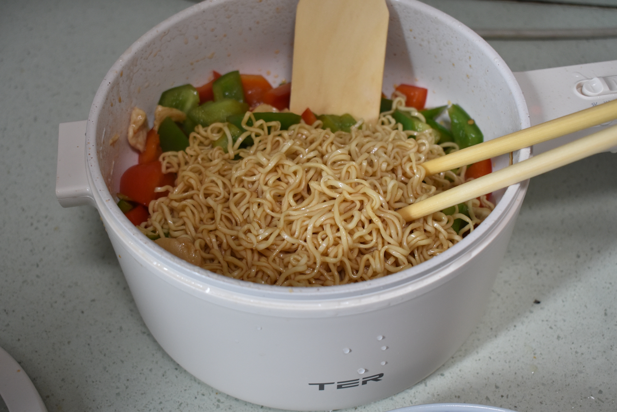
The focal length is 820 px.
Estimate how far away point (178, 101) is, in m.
0.410
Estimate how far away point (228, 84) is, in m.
0.432
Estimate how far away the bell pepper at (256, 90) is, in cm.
44.5
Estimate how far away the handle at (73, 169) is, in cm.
35.7
